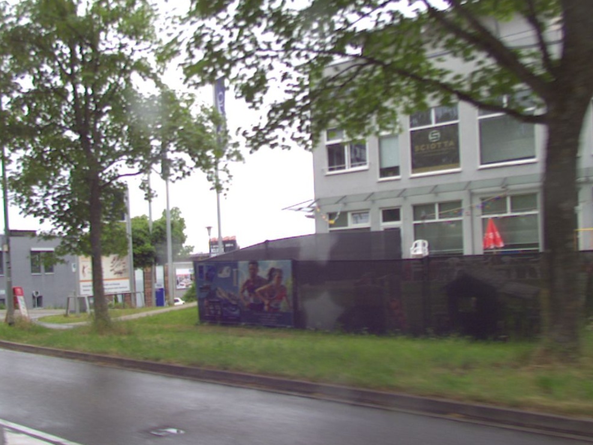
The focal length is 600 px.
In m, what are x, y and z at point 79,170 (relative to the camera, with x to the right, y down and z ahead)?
(-5.58, -1.31, 14.97)

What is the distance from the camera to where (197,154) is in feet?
43.8

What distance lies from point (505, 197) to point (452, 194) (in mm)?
1803

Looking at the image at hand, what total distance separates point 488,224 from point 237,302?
34.0 feet

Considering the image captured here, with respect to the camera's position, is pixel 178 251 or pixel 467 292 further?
pixel 178 251

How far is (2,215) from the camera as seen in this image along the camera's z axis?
613 inches

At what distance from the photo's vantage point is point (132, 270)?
23694 millimetres

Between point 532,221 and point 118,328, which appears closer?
point 118,328

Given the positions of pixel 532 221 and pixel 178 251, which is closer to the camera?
pixel 532 221

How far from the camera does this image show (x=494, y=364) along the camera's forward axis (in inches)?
303

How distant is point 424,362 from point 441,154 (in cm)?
1699

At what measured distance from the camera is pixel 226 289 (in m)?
16.5

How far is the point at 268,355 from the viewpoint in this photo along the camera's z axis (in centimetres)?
883

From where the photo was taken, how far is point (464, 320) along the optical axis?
1288cm

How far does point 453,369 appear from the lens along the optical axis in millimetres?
7497

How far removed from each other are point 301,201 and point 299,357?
1763cm

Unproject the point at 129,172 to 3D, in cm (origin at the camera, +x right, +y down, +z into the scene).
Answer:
(-398, -117, 1401)

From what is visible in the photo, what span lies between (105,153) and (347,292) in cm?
641

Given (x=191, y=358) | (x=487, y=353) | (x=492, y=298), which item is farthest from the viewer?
(x=492, y=298)

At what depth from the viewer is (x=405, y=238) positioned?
953 inches

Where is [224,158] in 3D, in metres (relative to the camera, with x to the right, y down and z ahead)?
(-1.69, -1.43, 13.95)

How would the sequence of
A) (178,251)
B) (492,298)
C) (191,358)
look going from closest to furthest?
(191,358)
(492,298)
(178,251)

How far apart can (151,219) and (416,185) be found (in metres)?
10.9
